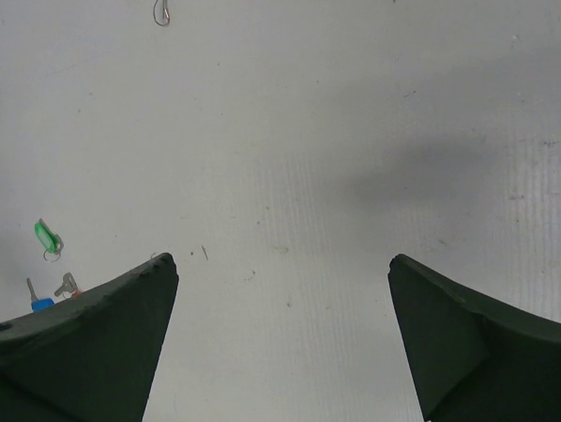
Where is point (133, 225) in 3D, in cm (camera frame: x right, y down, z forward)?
(-16.0, 1.5, 39.9)

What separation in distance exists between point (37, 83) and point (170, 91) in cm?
21.0

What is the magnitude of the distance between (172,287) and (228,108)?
21.5 cm

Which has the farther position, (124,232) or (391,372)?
(124,232)

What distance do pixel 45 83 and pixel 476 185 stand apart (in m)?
0.470

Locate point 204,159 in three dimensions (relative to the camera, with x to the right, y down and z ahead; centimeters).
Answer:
(-7.0, -4.8, 34.2)

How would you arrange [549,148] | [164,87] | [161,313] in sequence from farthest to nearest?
1. [164,87]
2. [549,148]
3. [161,313]

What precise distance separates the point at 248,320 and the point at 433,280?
0.858ft

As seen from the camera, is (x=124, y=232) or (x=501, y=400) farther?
(x=124, y=232)

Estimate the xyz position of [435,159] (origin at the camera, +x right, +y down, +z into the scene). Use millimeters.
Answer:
(107, -36, 250)

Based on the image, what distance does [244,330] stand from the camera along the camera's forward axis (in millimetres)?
349

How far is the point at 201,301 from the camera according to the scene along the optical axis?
14.56 inches

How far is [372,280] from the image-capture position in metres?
0.283

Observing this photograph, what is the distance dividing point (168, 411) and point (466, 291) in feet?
1.391

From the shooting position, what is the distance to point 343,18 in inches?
10.46

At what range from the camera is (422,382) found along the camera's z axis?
0.366 feet

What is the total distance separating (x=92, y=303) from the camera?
0.298 ft

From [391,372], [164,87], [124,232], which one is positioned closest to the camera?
[391,372]

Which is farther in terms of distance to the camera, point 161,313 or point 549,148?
point 549,148

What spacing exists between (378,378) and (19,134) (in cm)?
51.0

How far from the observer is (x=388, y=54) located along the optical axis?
0.836 feet

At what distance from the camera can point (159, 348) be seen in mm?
129

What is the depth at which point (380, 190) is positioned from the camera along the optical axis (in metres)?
0.271
